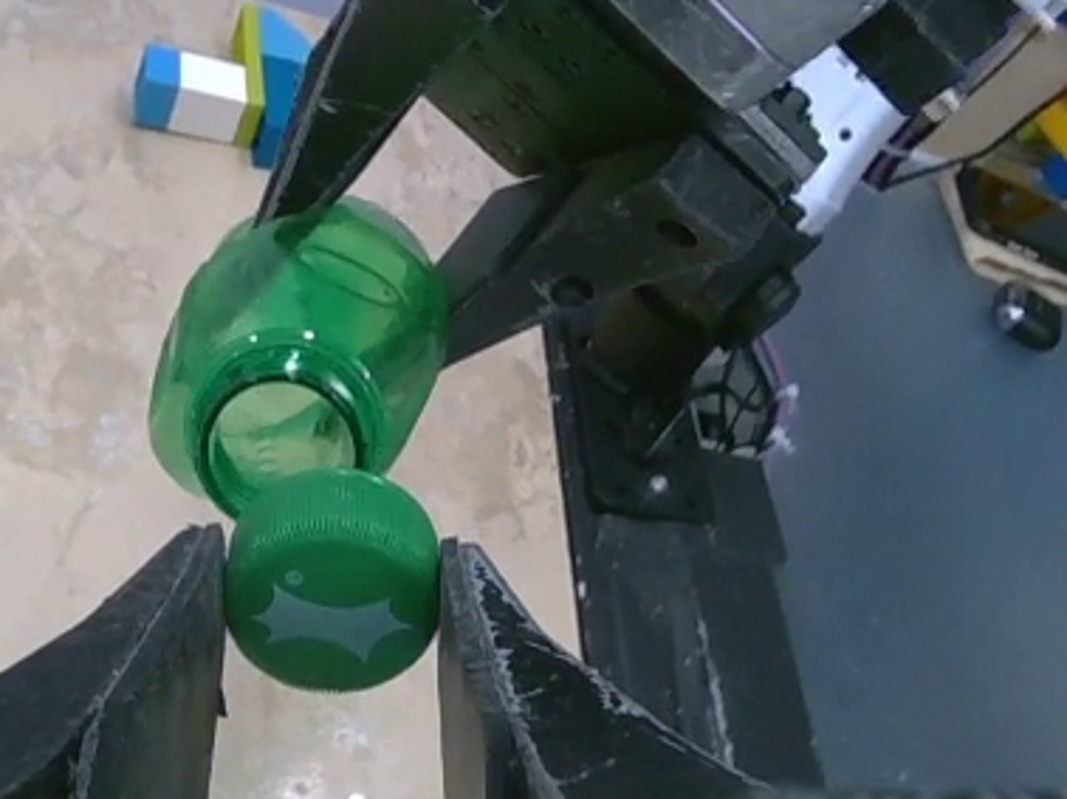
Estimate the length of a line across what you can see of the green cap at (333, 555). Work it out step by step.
Real span ≈ 2.8 cm
Opposite edges: (333, 470), (333, 690)
Span in pixels = 690 - 470 = 220 px
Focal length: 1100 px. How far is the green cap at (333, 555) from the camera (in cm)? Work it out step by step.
Distance from the camera = focal length * real span / span in pixels = 1100 * 2.8 / 220 = 14.0 cm
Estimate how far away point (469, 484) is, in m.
0.543
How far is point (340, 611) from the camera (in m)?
0.138
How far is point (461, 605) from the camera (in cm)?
11.8
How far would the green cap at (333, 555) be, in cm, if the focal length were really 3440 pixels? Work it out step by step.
Distance from the camera = focal length * real span / span in pixels = 3440 * 2.8 / 220 = 43.8 cm
